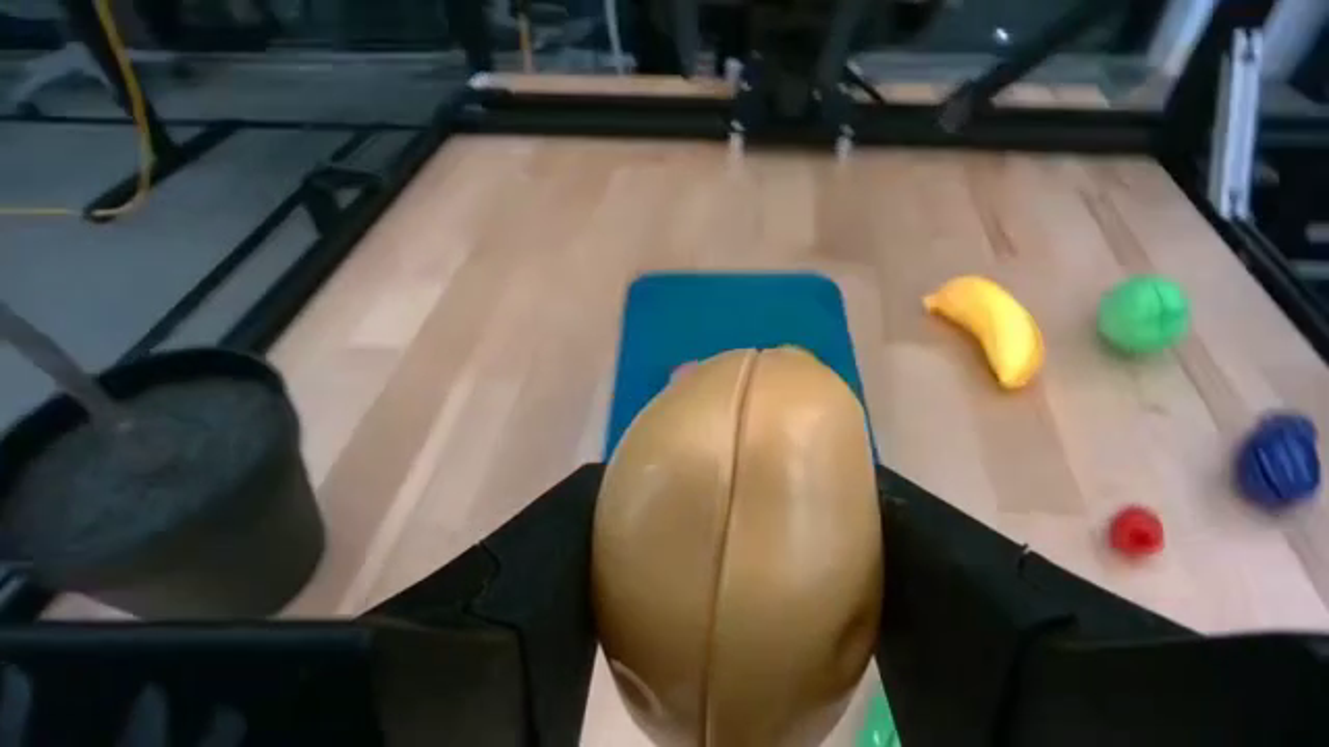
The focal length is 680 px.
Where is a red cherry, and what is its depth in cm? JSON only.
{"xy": [1136, 528], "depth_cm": 32.7}
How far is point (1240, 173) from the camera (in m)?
0.568
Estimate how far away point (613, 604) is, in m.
0.079
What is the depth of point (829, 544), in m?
0.075
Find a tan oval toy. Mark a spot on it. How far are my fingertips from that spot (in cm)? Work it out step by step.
Where the fingertips would meet: at (733, 498), depth ≈ 11.0 cm
Tan oval toy: at (736, 548), depth ≈ 7.3 cm
Ahead = object depth − fingertip depth = 7.3 − 11.0 = -3.7 cm
Right of the fingertips ≈ -0.3 cm
Down from the fingertips ≈ -0.1 cm
Total distance = √(ahead² + right² + down²) = √((-3.7)² + (-0.3)² + (-0.1)²) = 3.7 cm
